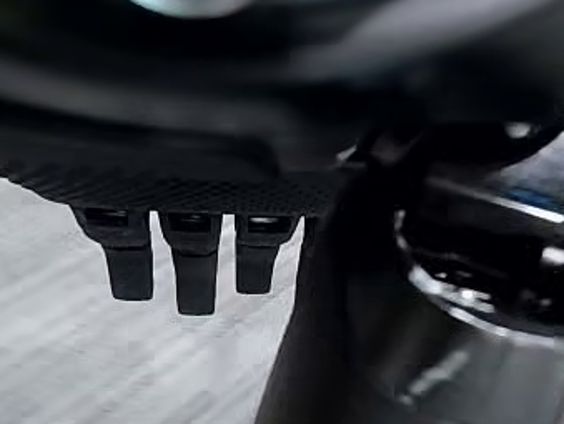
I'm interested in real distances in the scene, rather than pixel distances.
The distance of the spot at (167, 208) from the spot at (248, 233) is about 4.0 cm.
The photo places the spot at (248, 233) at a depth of 12.8 cm.
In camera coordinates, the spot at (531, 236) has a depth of 7.0 cm.
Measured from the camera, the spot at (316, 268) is 7.4 cm away.
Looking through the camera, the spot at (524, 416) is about 6.2 cm away.
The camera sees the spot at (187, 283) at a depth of 18.3 cm.
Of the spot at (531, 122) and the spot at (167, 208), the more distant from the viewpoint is the spot at (167, 208).
